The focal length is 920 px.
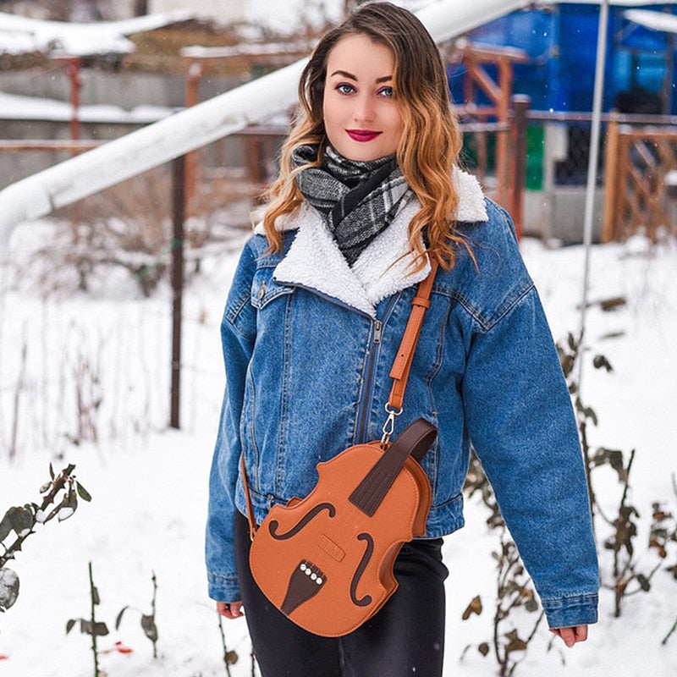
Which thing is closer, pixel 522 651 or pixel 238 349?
pixel 238 349

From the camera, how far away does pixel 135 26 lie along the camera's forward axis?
11109 mm

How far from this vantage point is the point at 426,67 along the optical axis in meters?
1.48

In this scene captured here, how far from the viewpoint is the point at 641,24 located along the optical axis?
36.7ft

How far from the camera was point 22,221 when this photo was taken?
2240 millimetres

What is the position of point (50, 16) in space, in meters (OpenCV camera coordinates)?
(-5.95, -6.64, 19.02)

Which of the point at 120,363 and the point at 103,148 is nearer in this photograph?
the point at 103,148

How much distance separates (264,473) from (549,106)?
31.4ft

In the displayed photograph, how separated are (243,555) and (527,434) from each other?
22.0 inches

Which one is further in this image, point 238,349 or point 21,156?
point 21,156

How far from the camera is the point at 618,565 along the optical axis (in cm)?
277

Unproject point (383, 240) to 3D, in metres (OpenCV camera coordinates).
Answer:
(0.07, -0.16, 1.48)

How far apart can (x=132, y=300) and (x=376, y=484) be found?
5845 mm

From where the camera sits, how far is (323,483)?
1404 mm

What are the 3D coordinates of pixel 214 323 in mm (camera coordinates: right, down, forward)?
(-852, -102, 6336)

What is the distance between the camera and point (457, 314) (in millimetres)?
1465

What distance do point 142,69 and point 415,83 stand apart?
15965mm

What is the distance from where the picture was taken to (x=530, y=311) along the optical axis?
1.47 metres

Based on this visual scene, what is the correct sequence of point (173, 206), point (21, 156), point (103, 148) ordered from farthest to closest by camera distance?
1. point (21, 156)
2. point (173, 206)
3. point (103, 148)

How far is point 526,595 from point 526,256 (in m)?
5.72

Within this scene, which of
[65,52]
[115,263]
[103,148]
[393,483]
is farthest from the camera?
[65,52]

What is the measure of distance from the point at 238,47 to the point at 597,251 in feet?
16.1

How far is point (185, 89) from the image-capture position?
55.9 feet
